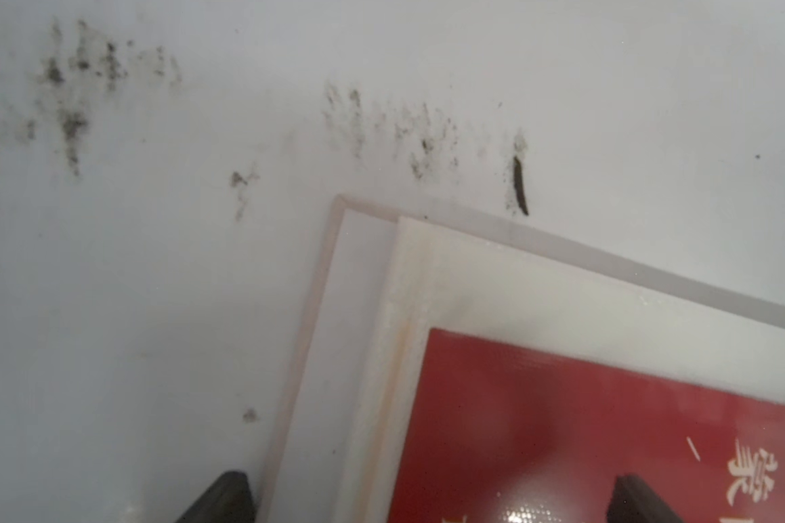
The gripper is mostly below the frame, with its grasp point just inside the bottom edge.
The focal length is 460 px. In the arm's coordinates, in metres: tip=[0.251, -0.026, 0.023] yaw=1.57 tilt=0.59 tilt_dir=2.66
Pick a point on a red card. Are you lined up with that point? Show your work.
Red card: at (528, 427)
Going straight down, the gripper lands at: (431, 483)
Gap right in the picture ≈ 0.025 m
Gap up in the picture ≈ 0.009 m
Picture right, in the arm's axes = (cos(yaw), sin(yaw)) = (cos(1.57), sin(1.57)) = (0.001, 1.000)
Picture up, in the arm's axes = (-sin(yaw), cos(yaw)) = (-1.000, 0.001)
Move = gap right * picture right + gap up * picture up = 0.025 * (0.001, 1.000) + 0.009 * (-1.000, 0.001) = (-0.009, 0.025) m
New position = tip + move = (0.251, -0.026) + (-0.009, 0.025) = (0.242, -0.001) m
Distance to move = sqrt((-0.009)^2 + 0.025^2) = 0.027 m
Lined up (within 0.02 m)? 0.027 >= 0.02, so no
